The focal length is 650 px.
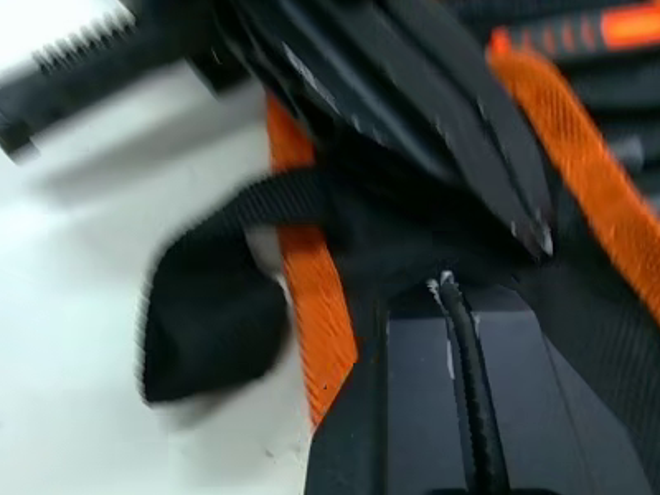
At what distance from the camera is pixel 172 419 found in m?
0.103

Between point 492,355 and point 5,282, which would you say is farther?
point 5,282

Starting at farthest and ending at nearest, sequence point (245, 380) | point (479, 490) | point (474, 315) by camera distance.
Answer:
point (245, 380), point (474, 315), point (479, 490)

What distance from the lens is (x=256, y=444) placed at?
98mm

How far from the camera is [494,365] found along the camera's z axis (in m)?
0.069

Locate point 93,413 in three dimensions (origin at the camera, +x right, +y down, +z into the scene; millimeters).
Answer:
(-37, 26, 105)

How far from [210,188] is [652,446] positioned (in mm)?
92

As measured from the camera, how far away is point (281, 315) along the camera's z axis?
0.363 ft

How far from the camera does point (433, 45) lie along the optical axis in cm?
11.4

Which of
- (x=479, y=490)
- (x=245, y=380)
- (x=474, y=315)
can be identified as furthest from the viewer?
(x=245, y=380)

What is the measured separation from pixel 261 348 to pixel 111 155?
0.064m

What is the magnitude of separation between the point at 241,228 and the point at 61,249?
39 mm

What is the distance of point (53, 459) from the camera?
3.96 inches

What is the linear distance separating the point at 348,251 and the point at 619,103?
6.4 centimetres

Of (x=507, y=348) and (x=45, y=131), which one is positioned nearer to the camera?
(x=507, y=348)

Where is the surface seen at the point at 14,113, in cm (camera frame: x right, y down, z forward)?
(-5.5, -2.3, 11.7)

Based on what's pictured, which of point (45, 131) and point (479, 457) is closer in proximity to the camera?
point (479, 457)

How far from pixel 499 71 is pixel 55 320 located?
0.319 ft

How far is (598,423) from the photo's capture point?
0.064 meters

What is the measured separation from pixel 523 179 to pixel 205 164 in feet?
0.219

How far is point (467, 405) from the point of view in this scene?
0.067 m

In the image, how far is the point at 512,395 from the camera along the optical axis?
6.5cm

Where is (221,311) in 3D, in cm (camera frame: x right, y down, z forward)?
(-1.7, 1.0, 10.4)
